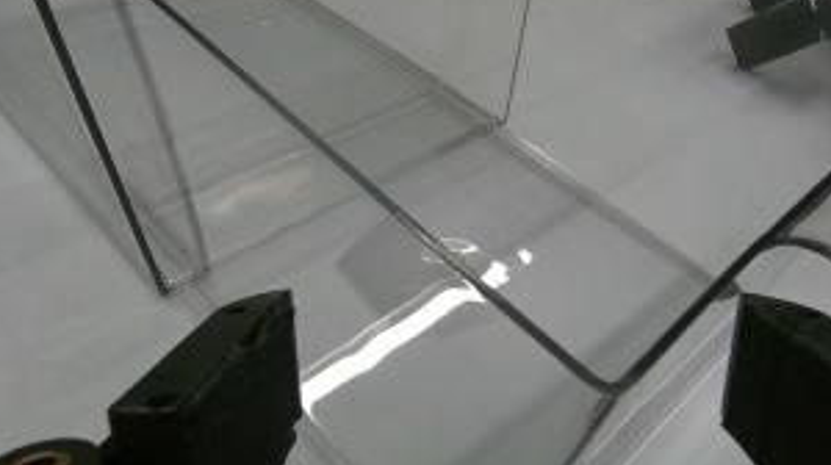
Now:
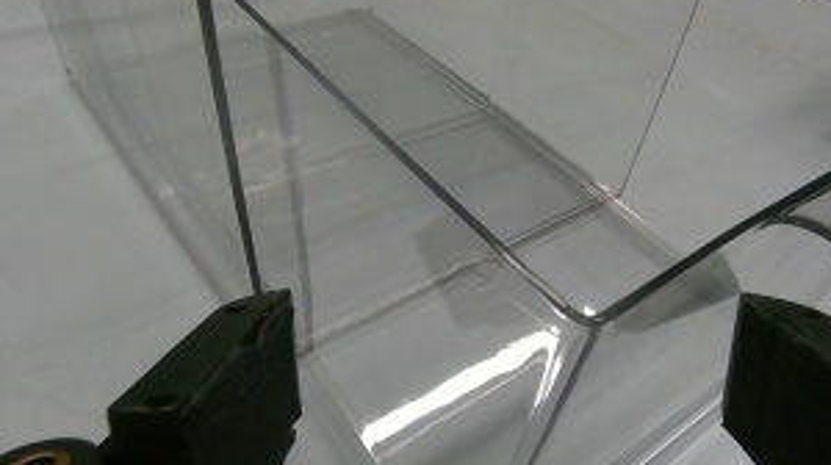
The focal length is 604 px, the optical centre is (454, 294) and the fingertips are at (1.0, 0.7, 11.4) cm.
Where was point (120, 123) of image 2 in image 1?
out of view
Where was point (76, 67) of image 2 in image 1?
out of view
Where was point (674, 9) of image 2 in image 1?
out of view
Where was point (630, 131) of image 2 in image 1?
[505, 56]
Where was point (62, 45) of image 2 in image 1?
out of view
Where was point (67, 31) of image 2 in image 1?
out of view
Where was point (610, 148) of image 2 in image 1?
[496, 80]
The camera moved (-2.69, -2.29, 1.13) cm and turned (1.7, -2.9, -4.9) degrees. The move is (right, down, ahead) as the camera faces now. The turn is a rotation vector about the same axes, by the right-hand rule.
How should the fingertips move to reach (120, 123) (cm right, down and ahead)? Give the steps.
Same point in image 1: out of view, so can't triangulate
Estimated depth ≈ 21.9 cm
Right of the camera = (x - centre x) * depth / focal length = (120 - 454) * 21.9 / 604 = -12.1 cm
Down from the camera = (y - centre y) * depth / focal length = (123 - 294) * 21.9 / 604 = -6.2 cm
From the fingertips = (right, down, depth) - fingertips = (-12.1, -6.2, 21.9) - (1.0, 0.7, 11.4) = (-13.1, -6.9, 10.5) cm
Would closing now pinch that exact spot? no
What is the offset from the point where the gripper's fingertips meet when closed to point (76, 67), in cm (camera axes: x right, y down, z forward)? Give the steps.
Same point in image 1: out of view, so can't triangulate
Estimated depth ≈ 23.5 cm
Right of the camera ≈ -14.9 cm
Down from the camera ≈ -8.9 cm
From the fingertips = (right, down, depth) - fingertips = (-14.9, -8.9, 23.5) - (1.0, 0.7, 11.4) = (-15.9, -9.6, 12.1) cm
Would closing now pinch that exact spot? no
